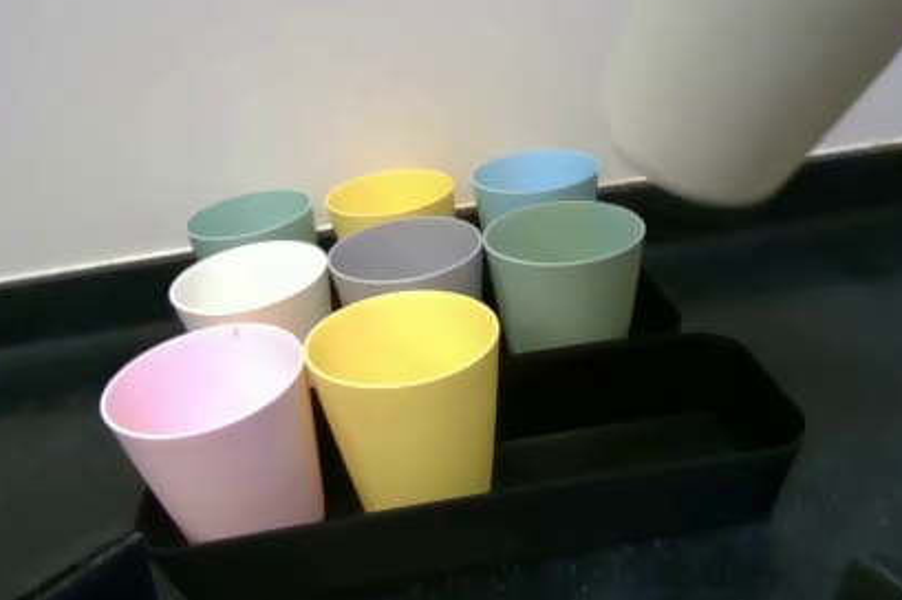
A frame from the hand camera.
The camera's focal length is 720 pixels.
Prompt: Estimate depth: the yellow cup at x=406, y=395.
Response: 25.1 cm

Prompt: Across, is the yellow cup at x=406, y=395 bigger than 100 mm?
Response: No

